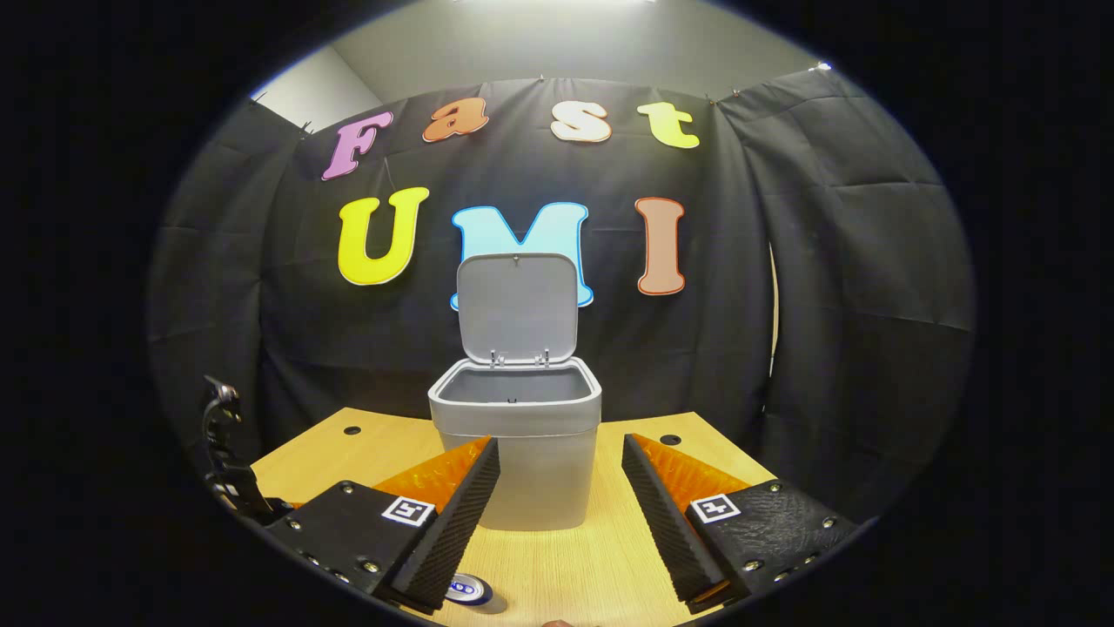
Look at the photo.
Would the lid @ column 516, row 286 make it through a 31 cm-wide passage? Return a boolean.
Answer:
true
